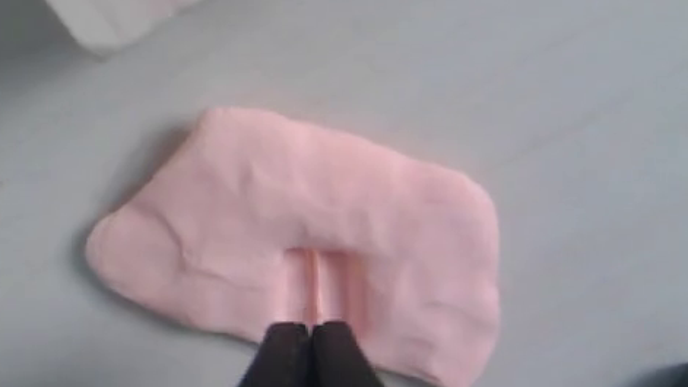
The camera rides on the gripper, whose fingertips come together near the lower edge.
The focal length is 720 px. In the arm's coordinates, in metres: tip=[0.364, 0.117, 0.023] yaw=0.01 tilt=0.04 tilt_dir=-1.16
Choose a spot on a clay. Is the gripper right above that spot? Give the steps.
Clay: at (278, 218)
Where the gripper would land: (306, 277)
Error right in the image ~ -0.006 m
Error up in the image ~ 0.014 m
Image right, in the arm's axes = (cos(yaw), sin(yaw)) = (cos(0.01), sin(0.01)) = (1.000, 0.010)
Image up, in the arm's axes = (-sin(yaw), cos(yaw)) = (-0.010, 1.000)
Move = error right * image right + error up * image up = -0.006 * (1.000, 0.010) + 0.014 * (-0.010, 1.000) = (-0.006, 0.014) m
Target = tip + move = (0.364, 0.117) + (-0.006, 0.014) = (0.358, 0.131) m
Distance to move = sqrt((-0.006)**2 + 0.014**2) = 0.015 m
Lined up (within 0.02 m)? 0.015 < 0.02, so yes
